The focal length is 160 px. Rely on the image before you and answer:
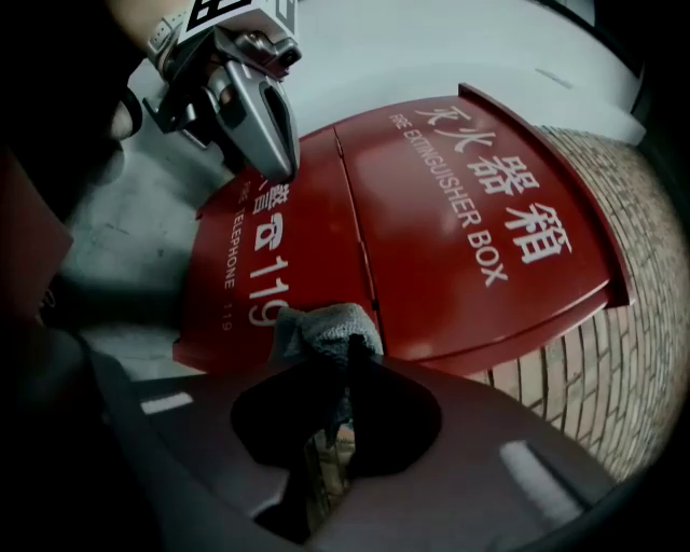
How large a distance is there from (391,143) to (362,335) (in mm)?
190

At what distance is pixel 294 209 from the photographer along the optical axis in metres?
0.166

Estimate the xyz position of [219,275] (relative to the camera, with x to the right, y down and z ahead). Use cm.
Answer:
(-16.0, 0.6, 18.3)

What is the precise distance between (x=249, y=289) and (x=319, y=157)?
17.8 cm

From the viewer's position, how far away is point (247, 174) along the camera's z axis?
0.243 meters

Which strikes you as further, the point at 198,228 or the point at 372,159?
the point at 198,228

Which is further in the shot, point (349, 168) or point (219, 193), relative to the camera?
point (219, 193)

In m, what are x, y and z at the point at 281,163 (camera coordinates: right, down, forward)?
(-0.047, -0.083, 0.108)

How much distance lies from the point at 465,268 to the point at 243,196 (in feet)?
0.962

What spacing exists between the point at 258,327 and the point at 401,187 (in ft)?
0.594

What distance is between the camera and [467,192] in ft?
0.346

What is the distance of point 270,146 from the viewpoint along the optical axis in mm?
96

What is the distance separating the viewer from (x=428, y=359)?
87 mm

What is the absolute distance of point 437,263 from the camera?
0.102 meters

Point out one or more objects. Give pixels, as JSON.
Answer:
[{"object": "brick wall", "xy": [583, 367]}, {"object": "grey cloth", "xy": [323, 322]}]

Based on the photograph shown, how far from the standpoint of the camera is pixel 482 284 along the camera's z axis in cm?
8.7

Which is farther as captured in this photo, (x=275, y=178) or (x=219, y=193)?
(x=219, y=193)

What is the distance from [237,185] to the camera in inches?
9.54
